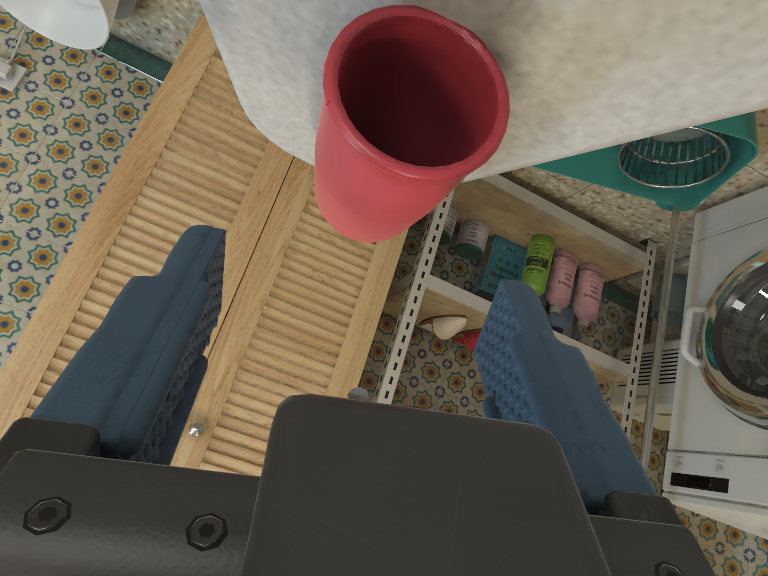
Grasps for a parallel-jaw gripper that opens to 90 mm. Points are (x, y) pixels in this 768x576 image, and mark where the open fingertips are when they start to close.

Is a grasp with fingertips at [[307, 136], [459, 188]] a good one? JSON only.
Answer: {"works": true}

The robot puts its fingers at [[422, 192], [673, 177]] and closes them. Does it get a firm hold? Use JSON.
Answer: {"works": false, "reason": "finger_hits_object"}

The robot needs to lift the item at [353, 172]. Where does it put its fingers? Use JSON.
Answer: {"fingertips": [[304, 108], [480, 183]]}

